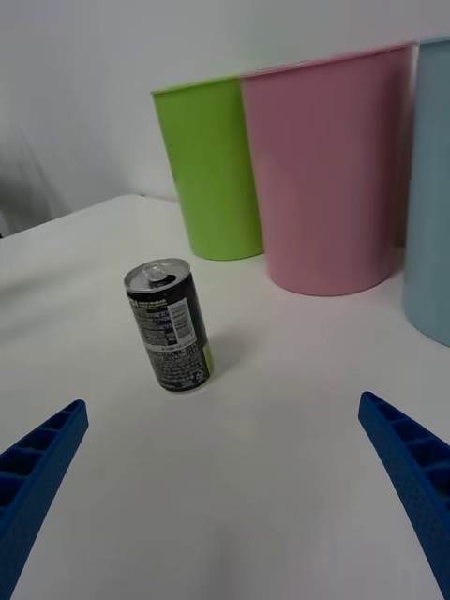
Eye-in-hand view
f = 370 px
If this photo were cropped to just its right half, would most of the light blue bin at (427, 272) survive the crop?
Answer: Yes
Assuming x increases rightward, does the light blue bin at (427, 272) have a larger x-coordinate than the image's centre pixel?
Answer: Yes
